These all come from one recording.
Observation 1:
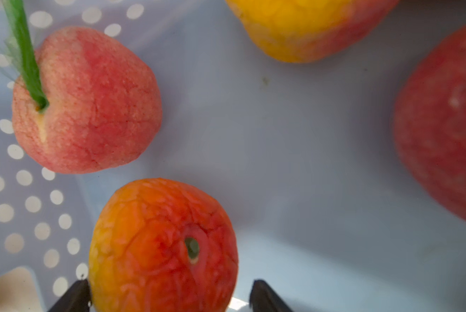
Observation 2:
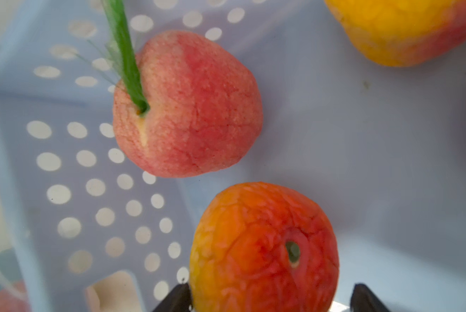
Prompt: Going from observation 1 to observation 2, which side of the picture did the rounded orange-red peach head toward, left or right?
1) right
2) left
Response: 1)

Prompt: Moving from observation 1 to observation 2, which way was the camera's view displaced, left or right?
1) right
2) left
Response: 2)

